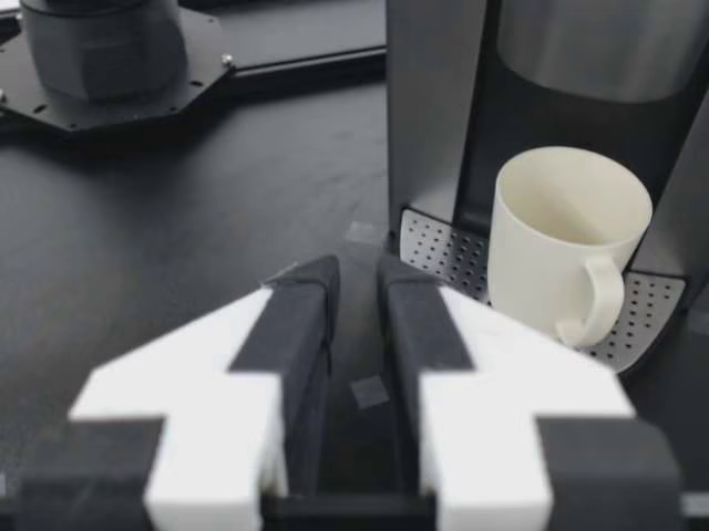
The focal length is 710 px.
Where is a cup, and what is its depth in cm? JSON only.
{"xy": [572, 212], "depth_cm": 41.7}
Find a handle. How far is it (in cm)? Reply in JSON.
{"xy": [574, 332], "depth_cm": 38.3}
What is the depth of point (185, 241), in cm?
50.9
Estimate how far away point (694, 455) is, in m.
0.396
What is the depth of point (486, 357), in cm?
7.5
